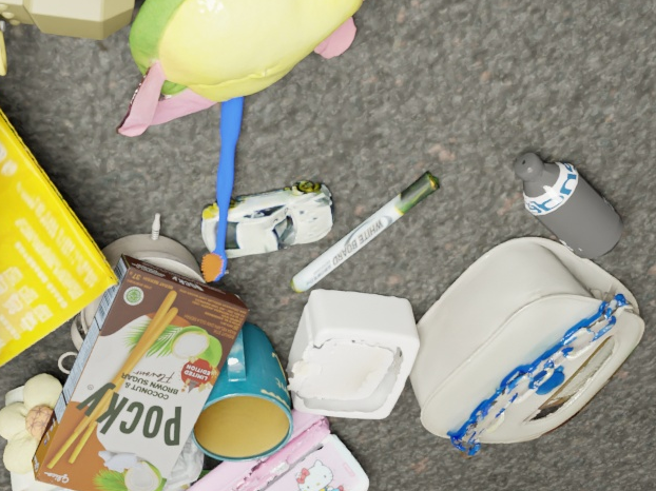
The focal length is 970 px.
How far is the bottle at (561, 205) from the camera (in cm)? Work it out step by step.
Edge pixels: (519, 155), (610, 250)
True span ≈ 10.1 cm
Span in the image = √((610 − 519)² + (250 − 155)²) = 132 px
Distance from the camera = focal length × true span / span in the image = 970 × 10.1 / 132 = 74.2 cm
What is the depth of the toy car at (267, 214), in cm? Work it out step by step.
Edge pixels: (202, 236), (333, 205)
True span ≈ 10.4 cm
Span in the image = √((333 − 202)² + (236 − 205)²) = 135 px
Distance from the camera = focal length × true span / span in the image = 970 × 10.4 / 135 = 74.7 cm
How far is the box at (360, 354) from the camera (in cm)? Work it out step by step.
Edge pixels: (289, 353), (417, 353)
True span ≈ 11.1 cm
Span in the image = 417 − 289 = 128 px
Distance from the camera = focal length × true span / span in the image = 970 × 11.1 / 128 = 84.1 cm
